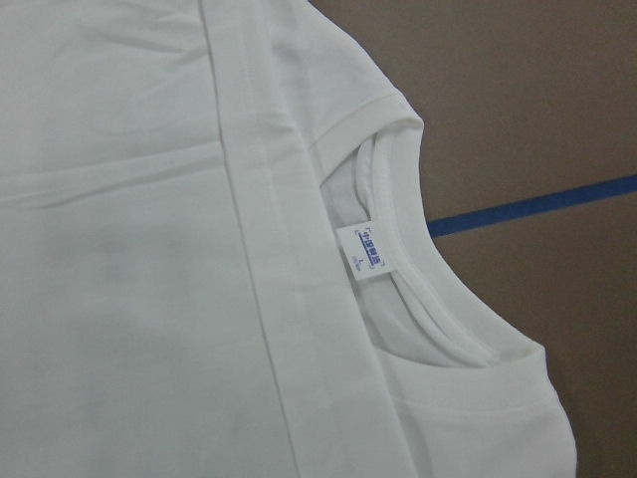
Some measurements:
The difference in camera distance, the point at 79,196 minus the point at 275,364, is 3.9 cm.
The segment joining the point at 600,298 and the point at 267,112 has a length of 21.6 cm.
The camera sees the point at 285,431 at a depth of 21.9 cm.
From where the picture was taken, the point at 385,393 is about 22.3 cm away.
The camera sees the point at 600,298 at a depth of 24.2 cm.
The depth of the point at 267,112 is 28.6 cm.
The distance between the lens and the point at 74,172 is 27.5 cm.
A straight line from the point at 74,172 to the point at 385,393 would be 21.8 cm long.
